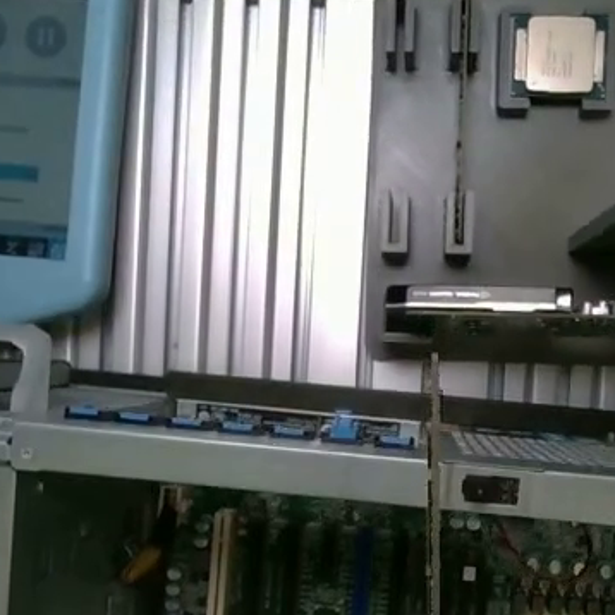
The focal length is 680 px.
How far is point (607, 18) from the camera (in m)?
0.378
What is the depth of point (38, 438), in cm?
24.2
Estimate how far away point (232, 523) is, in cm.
38.5
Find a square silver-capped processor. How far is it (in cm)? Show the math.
Position in the image: (560, 42)
Endpoints: (560, 16), (560, 93)
Size in the image = 93 − 16 = 77 px
True size ≈ 4.3 cm
Depth = focal length × true size / size in the image = 680 × 4.3 / 77 = 38.0 cm
